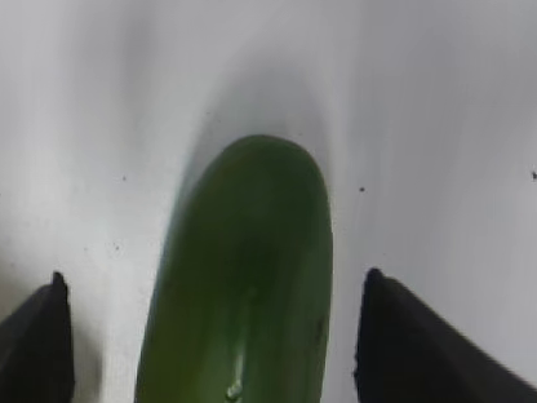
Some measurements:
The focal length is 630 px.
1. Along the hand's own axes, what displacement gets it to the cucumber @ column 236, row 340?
right: 5 mm, down: 13 mm, forward: 10 mm
